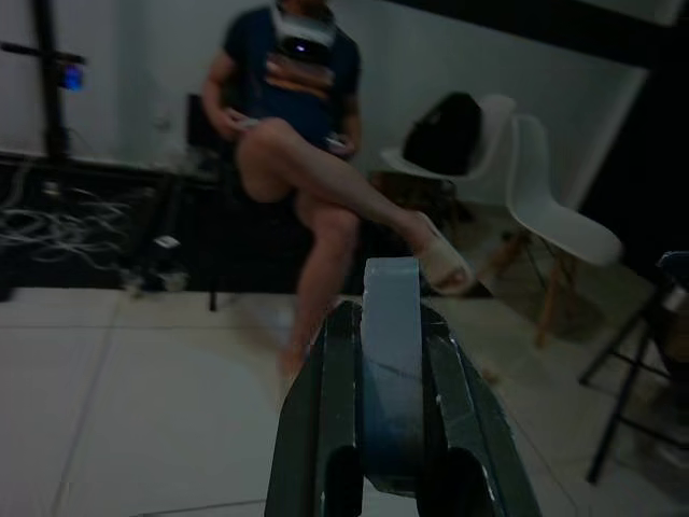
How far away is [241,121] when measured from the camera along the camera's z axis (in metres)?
1.199

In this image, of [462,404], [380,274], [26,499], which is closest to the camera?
[462,404]

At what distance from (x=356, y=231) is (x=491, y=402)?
986mm

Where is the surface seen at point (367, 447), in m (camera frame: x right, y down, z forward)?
(0.003, 0.032, 0.073)

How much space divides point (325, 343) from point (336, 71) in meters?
1.353

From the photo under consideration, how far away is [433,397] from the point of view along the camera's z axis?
75mm

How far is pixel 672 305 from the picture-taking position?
1.062 meters

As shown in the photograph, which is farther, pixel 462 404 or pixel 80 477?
pixel 80 477

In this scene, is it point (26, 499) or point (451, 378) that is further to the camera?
point (26, 499)

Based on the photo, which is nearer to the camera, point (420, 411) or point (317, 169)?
point (420, 411)

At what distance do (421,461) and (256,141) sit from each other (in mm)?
951

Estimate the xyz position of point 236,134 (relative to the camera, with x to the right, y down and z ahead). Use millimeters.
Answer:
(-307, -326, 1188)

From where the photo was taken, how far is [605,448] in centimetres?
109.8

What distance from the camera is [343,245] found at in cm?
104.4

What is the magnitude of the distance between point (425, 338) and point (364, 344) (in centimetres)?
1.1

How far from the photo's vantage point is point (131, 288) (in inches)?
52.99

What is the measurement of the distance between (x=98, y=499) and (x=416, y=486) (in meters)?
1.049

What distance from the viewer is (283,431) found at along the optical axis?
6.9 centimetres

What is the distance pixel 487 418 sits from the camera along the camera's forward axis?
68mm

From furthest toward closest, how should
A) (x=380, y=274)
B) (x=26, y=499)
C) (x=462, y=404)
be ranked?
(x=26, y=499), (x=380, y=274), (x=462, y=404)

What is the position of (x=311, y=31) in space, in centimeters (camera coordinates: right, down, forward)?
(-10.7, -62.1, 122.4)

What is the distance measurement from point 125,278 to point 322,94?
80.8 centimetres

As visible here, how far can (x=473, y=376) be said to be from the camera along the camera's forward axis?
75mm
